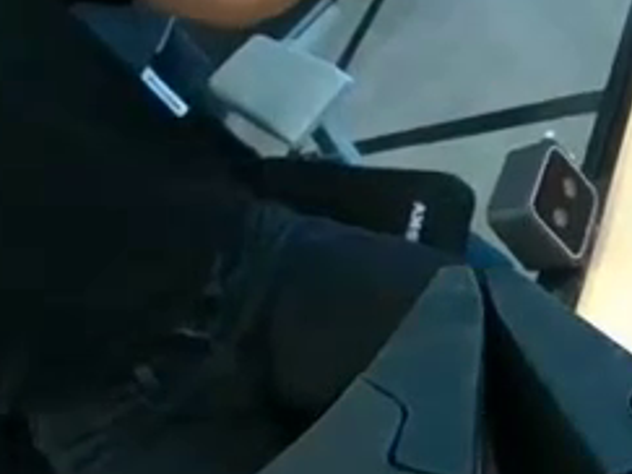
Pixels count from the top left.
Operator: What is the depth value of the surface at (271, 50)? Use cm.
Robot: 100.8
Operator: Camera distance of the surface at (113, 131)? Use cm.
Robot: 78.0
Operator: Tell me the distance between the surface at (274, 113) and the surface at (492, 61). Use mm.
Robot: 1507
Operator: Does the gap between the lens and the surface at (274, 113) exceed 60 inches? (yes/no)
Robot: No
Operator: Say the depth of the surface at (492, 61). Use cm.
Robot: 231.5
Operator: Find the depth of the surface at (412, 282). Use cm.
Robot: 79.4
